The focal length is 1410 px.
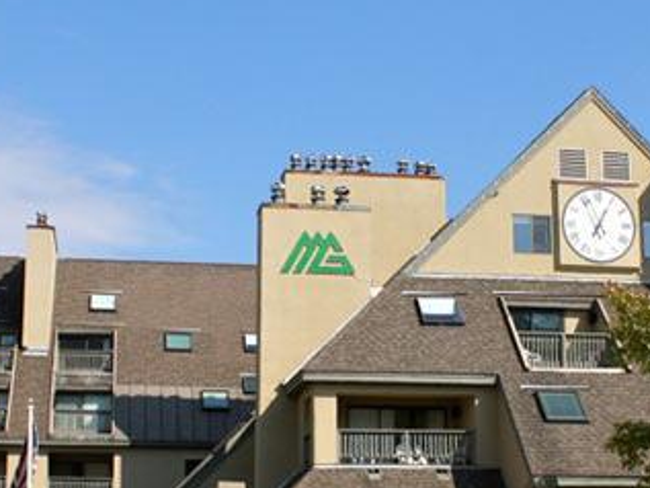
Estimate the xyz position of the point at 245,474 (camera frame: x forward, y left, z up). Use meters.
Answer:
(37.62, 2.15, -6.20)

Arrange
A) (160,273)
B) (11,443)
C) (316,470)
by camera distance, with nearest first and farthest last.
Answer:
(316,470), (11,443), (160,273)

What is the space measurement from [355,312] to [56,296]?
1820 cm

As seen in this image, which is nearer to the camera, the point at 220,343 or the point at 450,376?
the point at 450,376

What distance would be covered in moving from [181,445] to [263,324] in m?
11.8

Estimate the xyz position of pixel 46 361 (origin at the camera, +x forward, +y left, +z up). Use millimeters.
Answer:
(48698, 9654, -4090)

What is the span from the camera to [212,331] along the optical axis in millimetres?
51712

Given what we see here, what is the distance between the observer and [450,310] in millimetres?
34910

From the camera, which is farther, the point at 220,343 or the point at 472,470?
the point at 220,343

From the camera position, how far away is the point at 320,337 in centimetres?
3689

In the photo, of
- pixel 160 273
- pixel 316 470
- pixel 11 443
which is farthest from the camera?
pixel 160 273

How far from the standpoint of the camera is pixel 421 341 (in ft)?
111

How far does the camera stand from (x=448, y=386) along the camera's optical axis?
32.6 metres

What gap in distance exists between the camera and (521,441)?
3049 cm

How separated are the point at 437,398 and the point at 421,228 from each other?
8333 millimetres

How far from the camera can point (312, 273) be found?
36.9 meters

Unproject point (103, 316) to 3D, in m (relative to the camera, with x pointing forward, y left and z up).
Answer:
(51.05, 8.02, -2.65)

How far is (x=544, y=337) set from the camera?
1368 inches

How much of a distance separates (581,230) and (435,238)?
381 cm

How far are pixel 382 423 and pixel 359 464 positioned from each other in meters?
1.69

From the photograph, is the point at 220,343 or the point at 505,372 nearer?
the point at 505,372

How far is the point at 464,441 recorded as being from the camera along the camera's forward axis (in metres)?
32.9

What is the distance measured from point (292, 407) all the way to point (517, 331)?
19.8 ft
